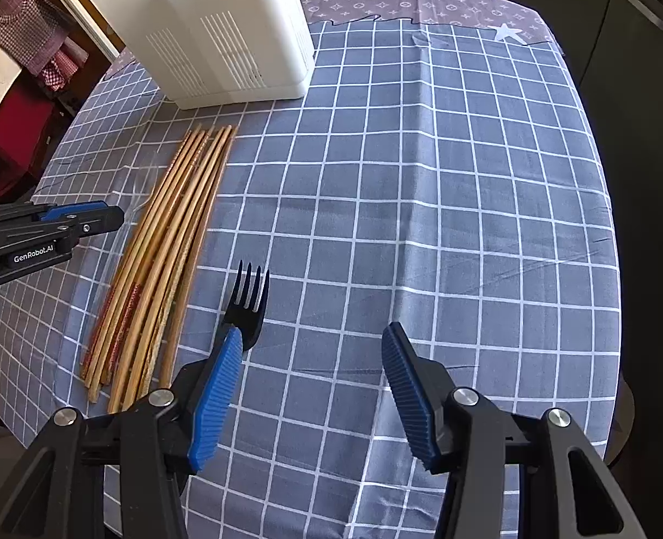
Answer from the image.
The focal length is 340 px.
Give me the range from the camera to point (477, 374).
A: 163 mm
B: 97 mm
A
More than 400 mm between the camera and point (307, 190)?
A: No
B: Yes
A
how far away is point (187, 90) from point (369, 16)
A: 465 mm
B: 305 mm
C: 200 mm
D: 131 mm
C
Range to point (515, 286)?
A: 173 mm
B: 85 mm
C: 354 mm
A
